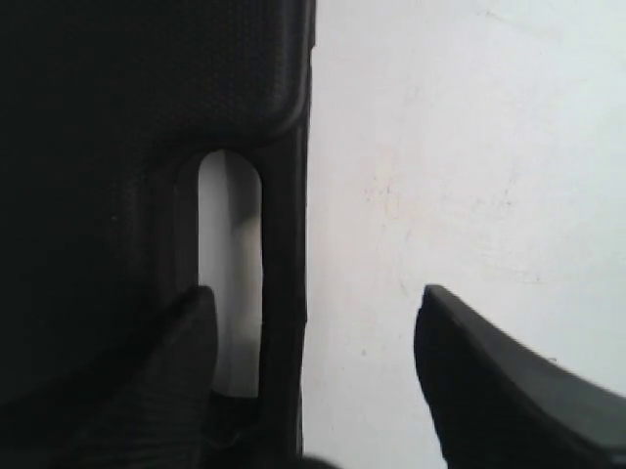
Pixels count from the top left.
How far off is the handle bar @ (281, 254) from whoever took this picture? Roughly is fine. roughly 14 cm
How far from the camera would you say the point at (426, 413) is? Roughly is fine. roughly 20 cm
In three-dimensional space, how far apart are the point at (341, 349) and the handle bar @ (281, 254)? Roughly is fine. roughly 8 cm
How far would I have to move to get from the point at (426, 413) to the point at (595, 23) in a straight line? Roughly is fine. roughly 16 cm
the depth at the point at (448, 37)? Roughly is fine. roughly 18 cm
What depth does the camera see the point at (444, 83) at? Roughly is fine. roughly 18 cm
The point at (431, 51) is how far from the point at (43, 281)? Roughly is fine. roughly 15 cm
